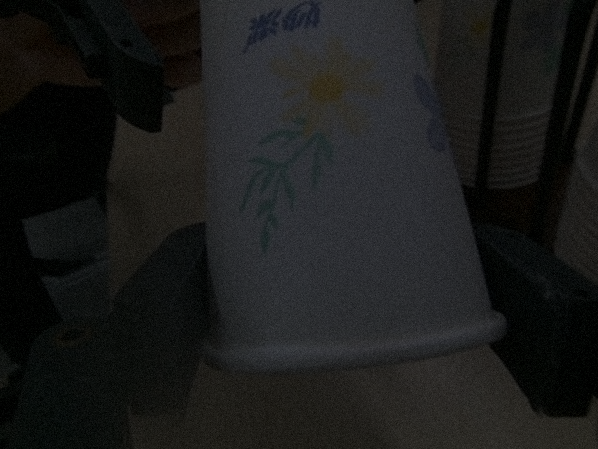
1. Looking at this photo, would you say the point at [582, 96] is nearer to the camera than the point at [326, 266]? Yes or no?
No
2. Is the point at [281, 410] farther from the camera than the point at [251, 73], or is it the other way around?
The point at [281, 410]
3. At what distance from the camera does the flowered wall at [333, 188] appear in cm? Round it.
6 cm
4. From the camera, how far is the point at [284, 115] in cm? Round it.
6 cm
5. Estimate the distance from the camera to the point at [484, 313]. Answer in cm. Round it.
7 cm
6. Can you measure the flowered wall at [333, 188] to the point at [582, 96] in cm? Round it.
22 cm
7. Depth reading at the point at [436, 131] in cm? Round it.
7 cm
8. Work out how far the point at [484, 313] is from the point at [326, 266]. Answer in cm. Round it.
3 cm
